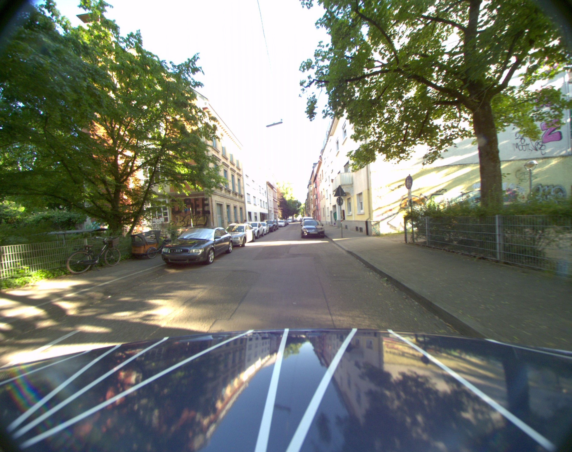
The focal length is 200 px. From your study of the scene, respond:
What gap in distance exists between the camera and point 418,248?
816 centimetres

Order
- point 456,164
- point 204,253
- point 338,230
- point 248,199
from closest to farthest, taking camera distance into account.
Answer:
point 204,253
point 456,164
point 338,230
point 248,199

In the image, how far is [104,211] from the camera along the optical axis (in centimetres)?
1000

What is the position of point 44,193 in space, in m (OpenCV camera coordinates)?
(-10.97, -1.59, 9.08)

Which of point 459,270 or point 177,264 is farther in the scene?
point 177,264

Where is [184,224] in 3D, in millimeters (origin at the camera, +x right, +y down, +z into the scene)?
(-8852, -328, 17359)

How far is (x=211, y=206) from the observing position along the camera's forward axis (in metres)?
17.3

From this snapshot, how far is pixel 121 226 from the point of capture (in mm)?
11665

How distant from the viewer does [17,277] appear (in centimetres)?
538

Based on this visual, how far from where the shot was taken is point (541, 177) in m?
11.6

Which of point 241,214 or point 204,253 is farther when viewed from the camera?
point 241,214

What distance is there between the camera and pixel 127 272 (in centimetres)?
726

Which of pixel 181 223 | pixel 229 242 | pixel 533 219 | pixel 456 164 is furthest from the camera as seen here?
pixel 181 223

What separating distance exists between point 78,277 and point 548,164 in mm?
22854

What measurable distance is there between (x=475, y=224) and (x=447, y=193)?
8576 millimetres

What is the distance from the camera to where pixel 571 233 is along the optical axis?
10.9ft

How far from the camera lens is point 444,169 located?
11.9m

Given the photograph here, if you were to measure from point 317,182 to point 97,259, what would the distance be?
4403 cm

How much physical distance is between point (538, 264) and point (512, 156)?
37.7 feet

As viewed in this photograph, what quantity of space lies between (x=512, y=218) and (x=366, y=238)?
8.56 m

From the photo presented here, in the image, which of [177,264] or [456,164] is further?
[456,164]

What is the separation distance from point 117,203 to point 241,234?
719cm

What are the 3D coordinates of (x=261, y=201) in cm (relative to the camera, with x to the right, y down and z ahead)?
(-512, -534, 3970)
